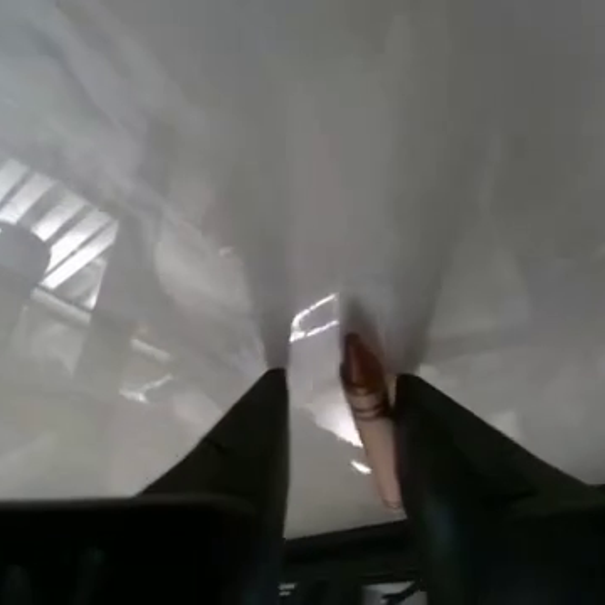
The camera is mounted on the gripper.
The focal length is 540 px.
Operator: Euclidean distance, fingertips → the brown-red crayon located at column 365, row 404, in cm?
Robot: 0.5 cm
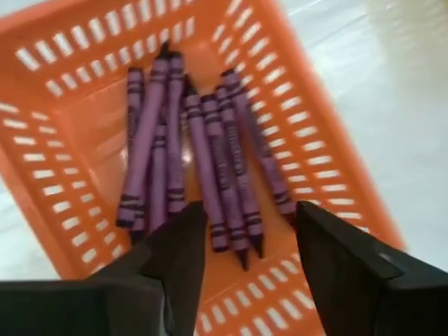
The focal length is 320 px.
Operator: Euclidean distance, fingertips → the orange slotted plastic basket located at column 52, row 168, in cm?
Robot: 8.2 cm
